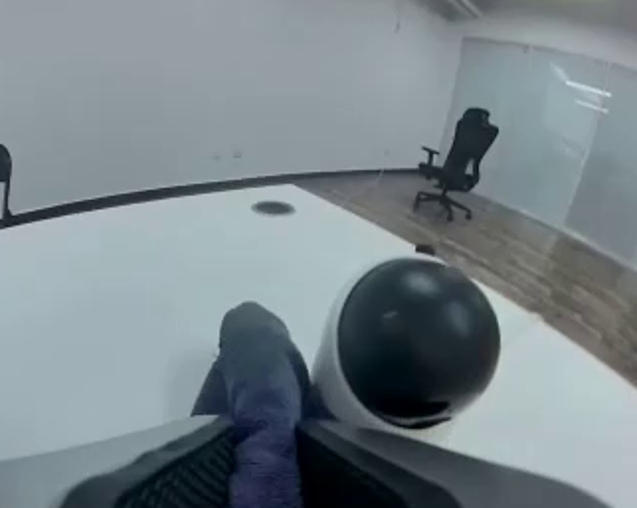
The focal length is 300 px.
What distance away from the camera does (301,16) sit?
244.5 cm

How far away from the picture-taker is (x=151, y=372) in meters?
0.161

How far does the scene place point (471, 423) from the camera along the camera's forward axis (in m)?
0.166

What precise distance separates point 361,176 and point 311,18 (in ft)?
6.486

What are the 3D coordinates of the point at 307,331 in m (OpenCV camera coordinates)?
(-0.007, 0.059, 0.223)

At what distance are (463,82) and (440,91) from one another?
37.3 cm

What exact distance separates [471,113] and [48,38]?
10.990 feet

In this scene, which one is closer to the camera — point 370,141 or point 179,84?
point 179,84

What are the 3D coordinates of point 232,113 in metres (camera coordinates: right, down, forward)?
(-0.740, -1.282, 2.504)

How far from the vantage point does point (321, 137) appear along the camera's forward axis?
3256 mm

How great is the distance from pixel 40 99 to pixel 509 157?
502.3 cm

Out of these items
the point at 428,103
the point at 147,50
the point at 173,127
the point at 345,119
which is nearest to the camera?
the point at 147,50

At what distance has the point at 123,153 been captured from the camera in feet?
6.690

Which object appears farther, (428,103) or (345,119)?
(428,103)

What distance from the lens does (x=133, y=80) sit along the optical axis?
1834mm

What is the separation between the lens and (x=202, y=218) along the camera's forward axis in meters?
0.376

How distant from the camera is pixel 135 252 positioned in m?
0.281

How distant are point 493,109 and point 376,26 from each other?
1950mm

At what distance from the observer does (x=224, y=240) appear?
0.331 metres

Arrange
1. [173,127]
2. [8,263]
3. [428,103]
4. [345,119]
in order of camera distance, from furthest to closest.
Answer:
[428,103], [345,119], [173,127], [8,263]

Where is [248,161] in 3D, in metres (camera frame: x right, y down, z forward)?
(-0.672, -0.927, 2.837)

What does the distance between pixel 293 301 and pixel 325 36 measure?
3307 mm

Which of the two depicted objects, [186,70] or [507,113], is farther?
[507,113]
